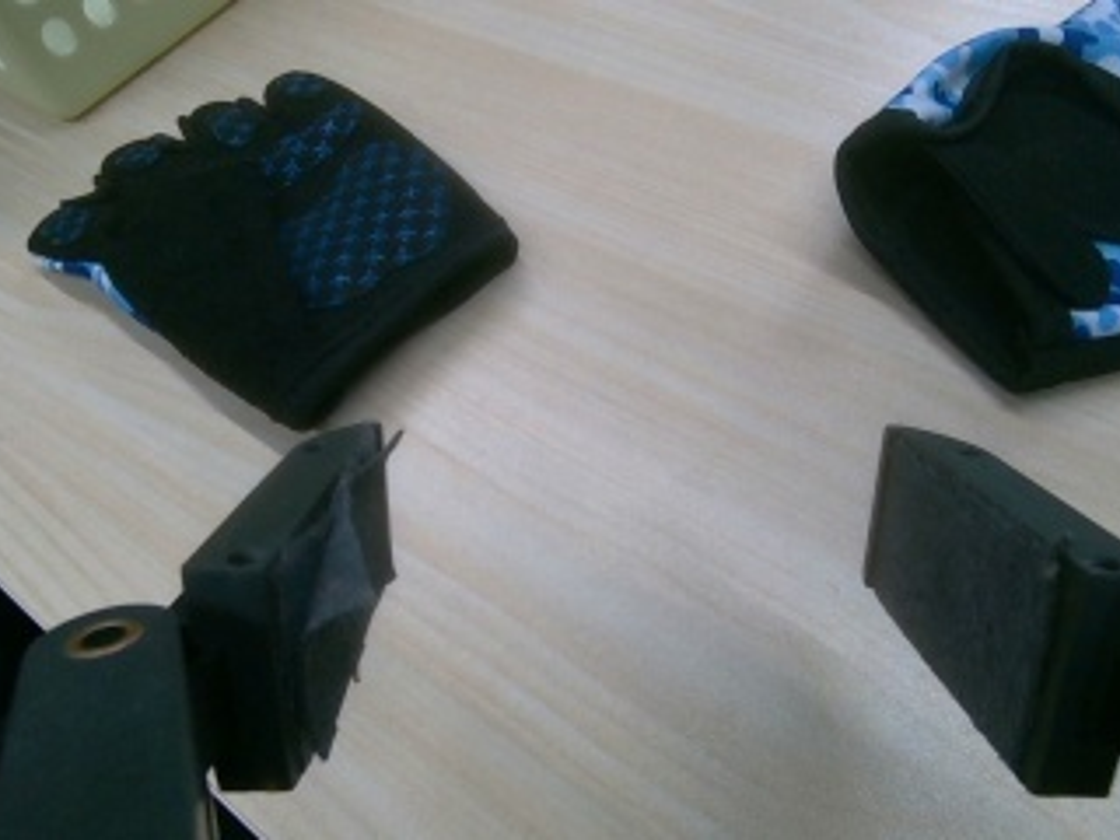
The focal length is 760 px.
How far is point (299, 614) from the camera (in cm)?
7.0
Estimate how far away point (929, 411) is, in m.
0.149
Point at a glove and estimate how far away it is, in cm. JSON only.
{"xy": [285, 236], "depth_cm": 18.5}
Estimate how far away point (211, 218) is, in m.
0.188
